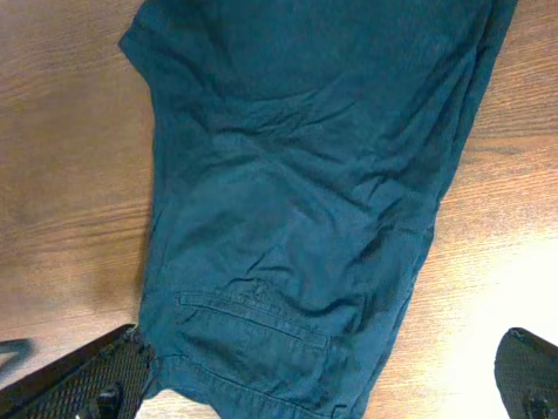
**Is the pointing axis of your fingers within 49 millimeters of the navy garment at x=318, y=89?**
Yep.

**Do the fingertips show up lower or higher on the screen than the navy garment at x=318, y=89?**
Lower.

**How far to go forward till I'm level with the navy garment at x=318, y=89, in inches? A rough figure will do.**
11

